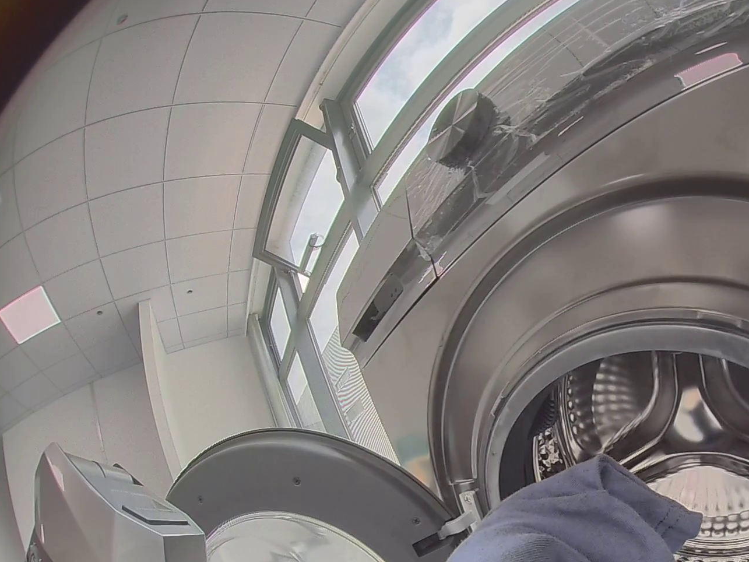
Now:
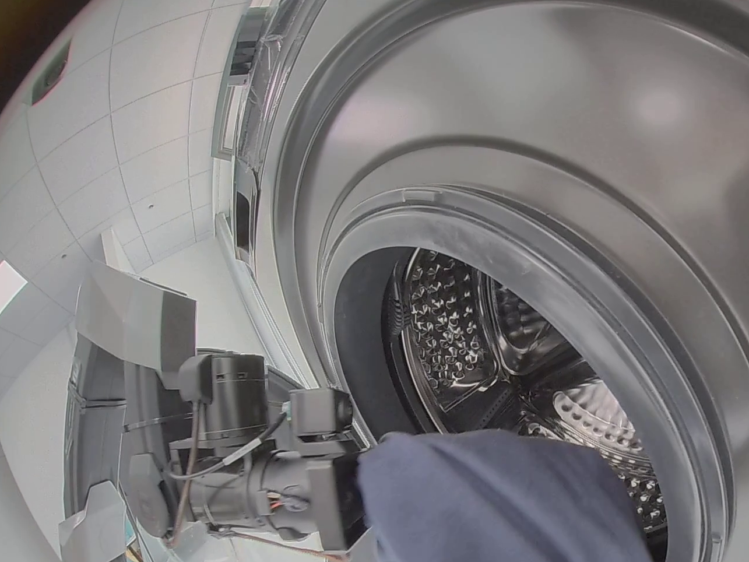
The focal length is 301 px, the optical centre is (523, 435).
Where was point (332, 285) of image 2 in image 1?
[543, 377]
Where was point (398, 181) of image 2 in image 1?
[679, 301]
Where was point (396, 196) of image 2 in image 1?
[680, 312]
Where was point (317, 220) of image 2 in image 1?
[529, 316]
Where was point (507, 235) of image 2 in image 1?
out of view
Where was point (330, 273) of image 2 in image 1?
[546, 366]
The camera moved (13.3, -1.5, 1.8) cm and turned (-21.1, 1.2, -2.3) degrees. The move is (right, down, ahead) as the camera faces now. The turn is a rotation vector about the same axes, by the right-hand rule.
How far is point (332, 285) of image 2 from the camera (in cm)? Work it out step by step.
Match in image 1: (543, 377)
Lens distortion: too large to triangulate
Depth by eye ~ 15.8 cm
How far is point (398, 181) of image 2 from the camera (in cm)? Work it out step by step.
Match in image 1: (679, 301)
Lens distortion: too large to triangulate
Depth by eye ~ 9.1 cm
